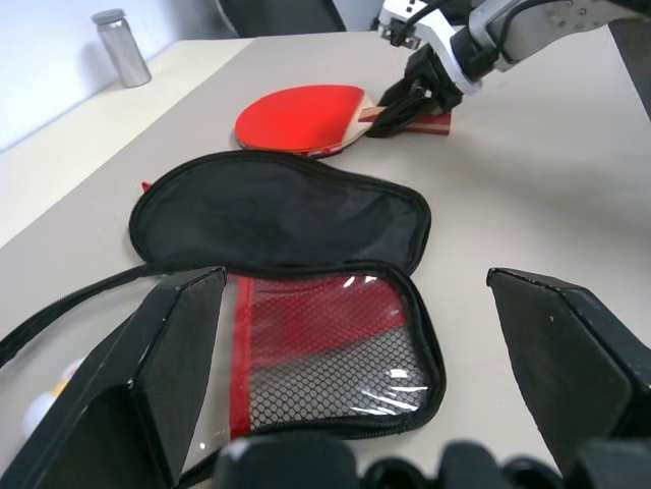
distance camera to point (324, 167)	0.398m.
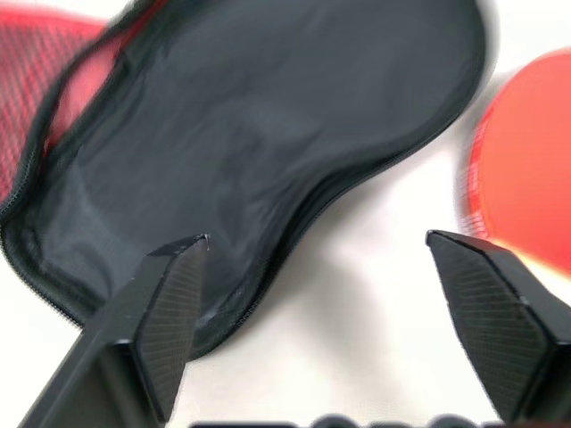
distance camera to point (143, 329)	0.061m.
